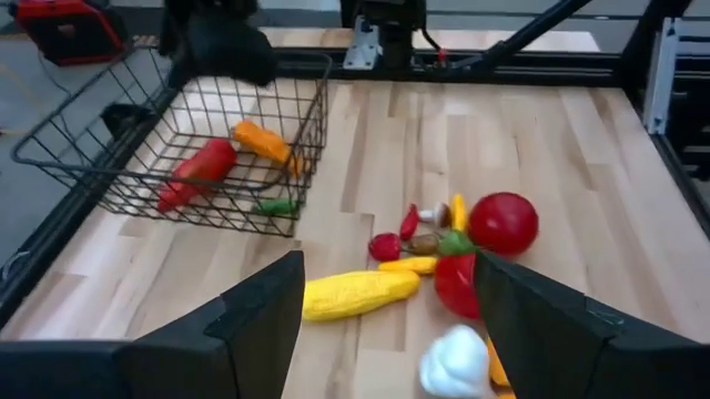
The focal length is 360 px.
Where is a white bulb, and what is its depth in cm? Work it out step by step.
Location: (455, 360)
Edge pixels: (419, 361), (488, 361)
Apparent span = 488 − 419 = 69 px
Real span ≈ 5.4 cm
Distance = focal length × real span / apparent span = 360 × 5.4 / 69 = 28.2 cm
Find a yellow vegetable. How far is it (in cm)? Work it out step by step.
Location: (357, 294)
Edge pixels: (356, 272), (364, 312)
Apparent span = √((364 − 356)² + (312 − 272)²) = 41 px
Real span ≈ 3.8 cm
Distance = focal length × real span / apparent span = 360 × 3.8 / 41 = 33.4 cm
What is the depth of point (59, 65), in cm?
235.4
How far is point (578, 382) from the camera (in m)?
0.063
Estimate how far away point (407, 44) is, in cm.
56.6
